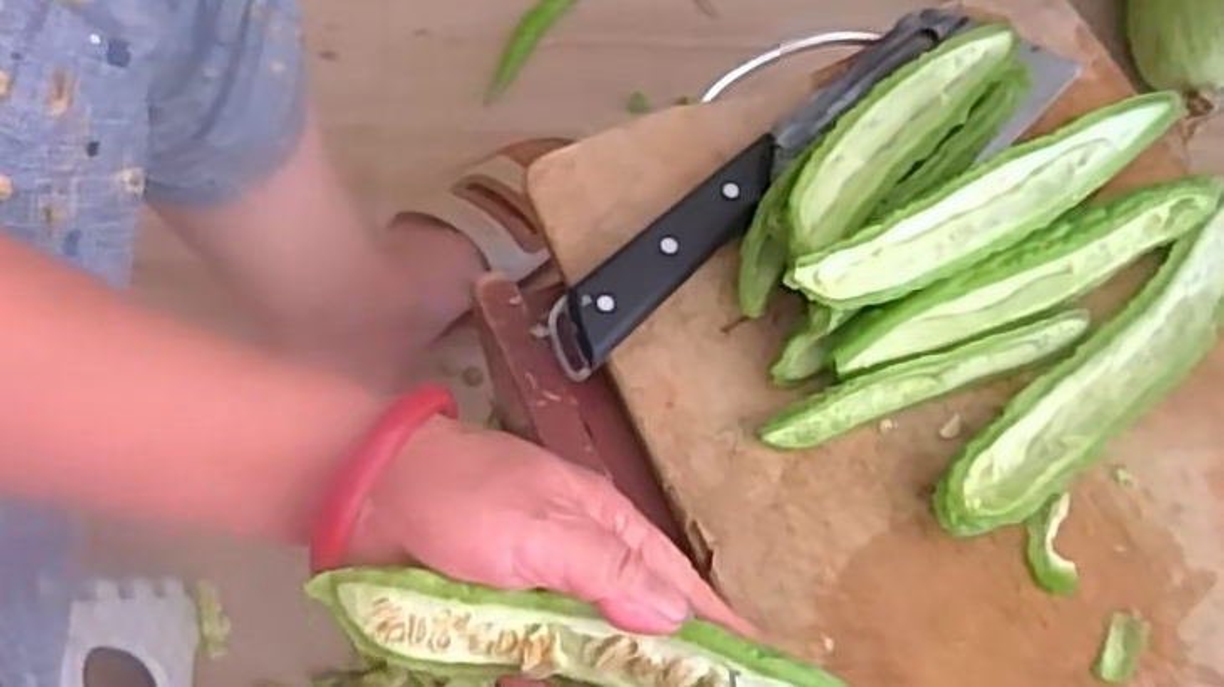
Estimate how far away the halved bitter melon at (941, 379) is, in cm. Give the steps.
Edge pixels: (761, 439), (1088, 315)
Actual size ≈ 15.2 cm
Size in pixels = √((1088 - 761)² + (439 - 315)²) = 350 px
Focal length ≈ 1060 px
Depth = focal length · actual size / size in pixels = 1060 · 15.2 / 350 = 46.0 cm
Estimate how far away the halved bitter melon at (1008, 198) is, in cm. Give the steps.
Edge pixels: (808, 297), (1183, 110)
Actual size ≈ 17.2 cm
Size in pixels = √((1183 - 808)² + (297 - 110)²) = 419 px
Depth = focal length · actual size / size in pixels = 1060 · 17.2 / 419 = 43.5 cm
